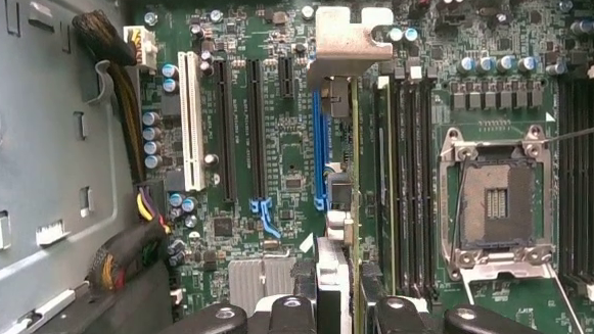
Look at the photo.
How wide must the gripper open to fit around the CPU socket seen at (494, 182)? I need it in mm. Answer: Around 77 millimeters
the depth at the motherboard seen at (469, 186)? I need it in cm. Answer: Around 26.6 centimeters
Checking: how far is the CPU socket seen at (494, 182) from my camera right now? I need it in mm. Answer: Around 267 millimeters
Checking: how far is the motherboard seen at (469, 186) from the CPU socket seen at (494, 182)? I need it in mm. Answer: Around 17 millimeters
